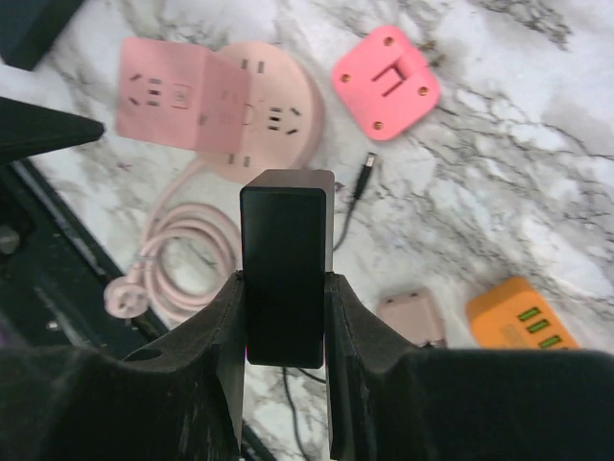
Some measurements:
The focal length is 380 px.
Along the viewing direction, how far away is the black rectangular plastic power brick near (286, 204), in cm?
12.6 centimeters, roughly.
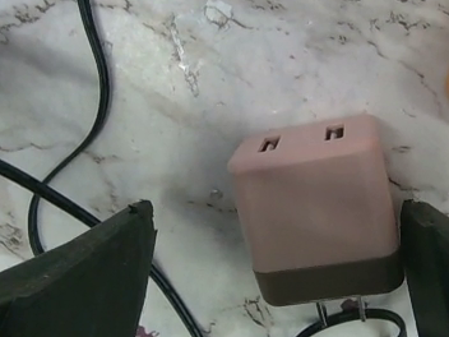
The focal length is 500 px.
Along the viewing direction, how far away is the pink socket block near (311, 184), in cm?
12.5 centimeters, roughly.
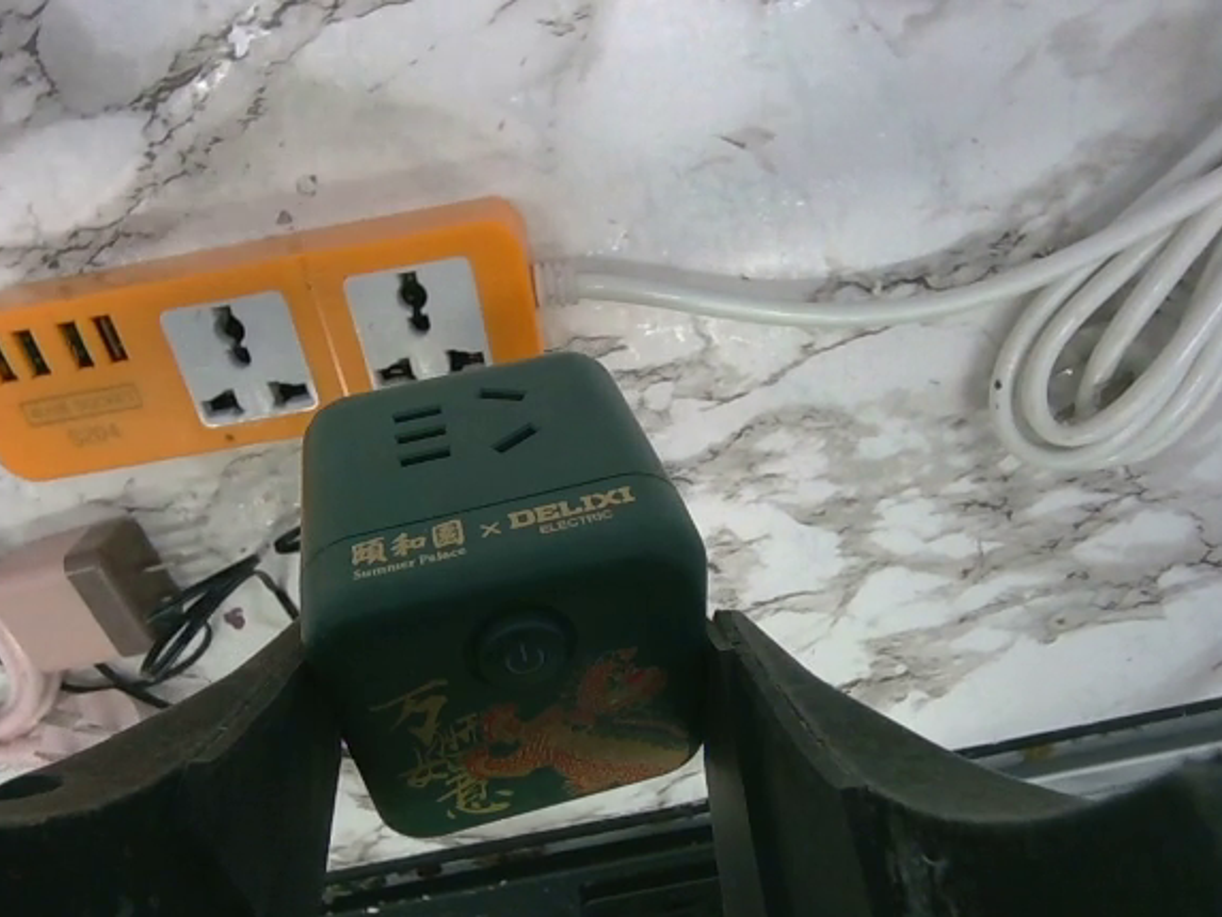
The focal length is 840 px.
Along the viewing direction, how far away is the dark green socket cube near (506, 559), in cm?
10.9 centimeters, roughly.
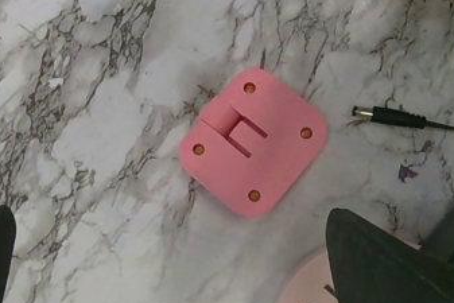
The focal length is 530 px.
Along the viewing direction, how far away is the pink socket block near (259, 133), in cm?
26.3 centimeters, roughly.
